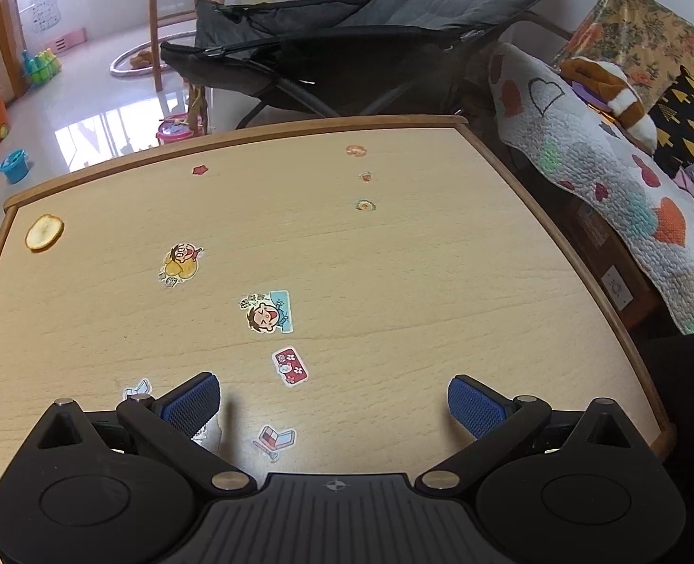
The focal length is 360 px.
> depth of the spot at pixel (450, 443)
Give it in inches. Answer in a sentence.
The depth is 7.2 inches.
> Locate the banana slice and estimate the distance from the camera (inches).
(44, 232), 9.3 inches
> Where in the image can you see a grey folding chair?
(366, 44)
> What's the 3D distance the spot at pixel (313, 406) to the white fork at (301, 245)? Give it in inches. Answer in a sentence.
I can't find the white fork in this picture.
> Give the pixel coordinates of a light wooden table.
(413, 272)
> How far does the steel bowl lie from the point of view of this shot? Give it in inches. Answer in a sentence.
This image doesn't seem to have a steel bowl in it.
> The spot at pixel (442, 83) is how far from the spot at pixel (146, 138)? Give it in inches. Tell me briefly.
Around 47.0 inches.
